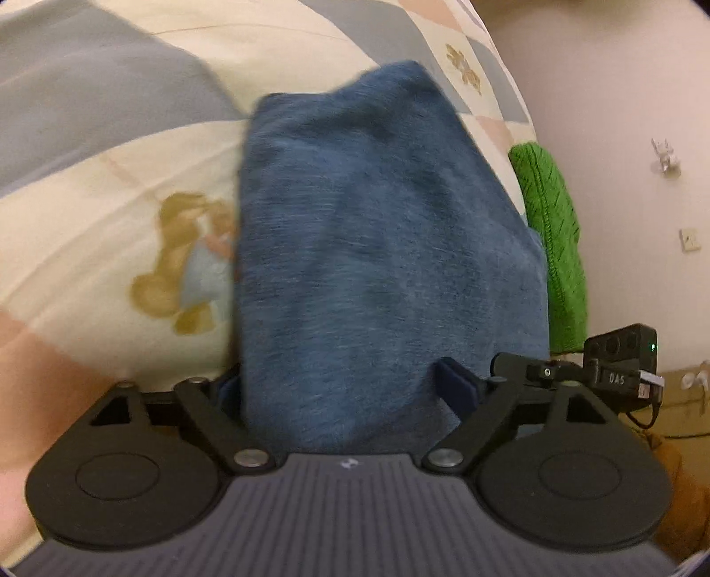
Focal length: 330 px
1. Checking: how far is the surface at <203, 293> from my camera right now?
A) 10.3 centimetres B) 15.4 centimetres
A) 10.3 centimetres
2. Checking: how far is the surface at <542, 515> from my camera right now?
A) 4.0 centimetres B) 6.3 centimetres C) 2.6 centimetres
A) 4.0 centimetres
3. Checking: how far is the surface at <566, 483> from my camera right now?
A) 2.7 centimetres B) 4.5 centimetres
B) 4.5 centimetres
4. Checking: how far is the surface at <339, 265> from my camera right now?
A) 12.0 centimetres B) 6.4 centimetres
A) 12.0 centimetres
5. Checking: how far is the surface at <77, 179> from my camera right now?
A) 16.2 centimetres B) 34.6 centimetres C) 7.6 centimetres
C) 7.6 centimetres
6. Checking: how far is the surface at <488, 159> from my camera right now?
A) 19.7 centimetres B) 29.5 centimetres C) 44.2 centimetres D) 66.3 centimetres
B) 29.5 centimetres
